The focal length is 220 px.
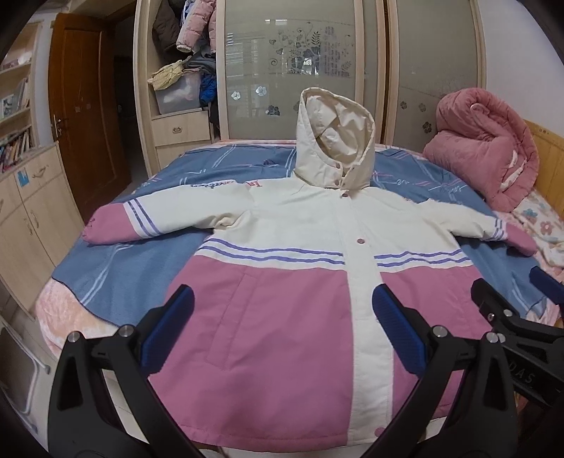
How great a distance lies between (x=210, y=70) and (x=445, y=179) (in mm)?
1369

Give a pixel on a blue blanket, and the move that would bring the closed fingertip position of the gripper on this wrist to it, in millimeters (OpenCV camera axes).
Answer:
(123,261), offset (-297, 35, 192)

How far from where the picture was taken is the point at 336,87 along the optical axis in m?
1.01

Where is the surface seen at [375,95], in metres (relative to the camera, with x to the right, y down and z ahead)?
(0.555, -0.764, 1.035)

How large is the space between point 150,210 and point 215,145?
2.501ft

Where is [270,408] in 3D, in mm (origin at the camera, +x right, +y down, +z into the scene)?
(-12, 197, 169)

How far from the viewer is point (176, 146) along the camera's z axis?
127.0cm

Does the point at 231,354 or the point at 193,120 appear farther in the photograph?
the point at 193,120

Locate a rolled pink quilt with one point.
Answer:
(486, 148)

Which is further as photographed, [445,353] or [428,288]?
[428,288]

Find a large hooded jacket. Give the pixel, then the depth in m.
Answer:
(282, 275), 0.310 m

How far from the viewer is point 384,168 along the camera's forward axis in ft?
2.58

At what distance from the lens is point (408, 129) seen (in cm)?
110.9

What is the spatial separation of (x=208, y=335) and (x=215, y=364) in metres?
0.04

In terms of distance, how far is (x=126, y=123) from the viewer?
2.24 m

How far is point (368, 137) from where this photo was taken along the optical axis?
54.1 cm

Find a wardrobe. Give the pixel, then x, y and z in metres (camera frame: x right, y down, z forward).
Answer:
[317, 70], at (0.196, -0.846, 0.966)

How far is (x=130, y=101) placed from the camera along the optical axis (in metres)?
2.13

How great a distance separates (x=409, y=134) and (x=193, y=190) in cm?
130.6

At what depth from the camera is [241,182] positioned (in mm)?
580

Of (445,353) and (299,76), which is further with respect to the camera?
(299,76)
